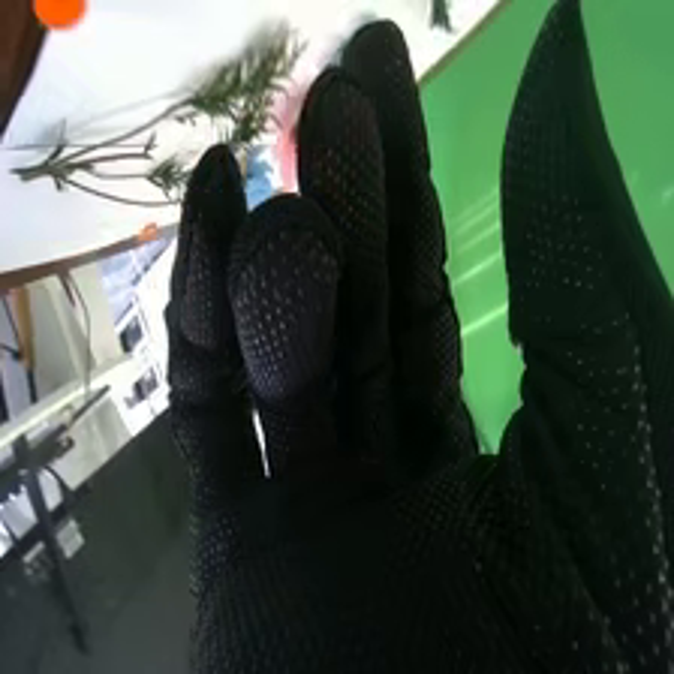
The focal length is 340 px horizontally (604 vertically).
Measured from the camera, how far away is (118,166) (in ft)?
0.63

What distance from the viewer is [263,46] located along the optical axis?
18.6 centimetres

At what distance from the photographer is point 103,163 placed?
7.16 inches

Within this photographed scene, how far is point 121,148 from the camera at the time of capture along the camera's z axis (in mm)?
181

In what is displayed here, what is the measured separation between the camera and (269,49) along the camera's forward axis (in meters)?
0.19

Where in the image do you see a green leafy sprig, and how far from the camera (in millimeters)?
[227,112], 214 millimeters
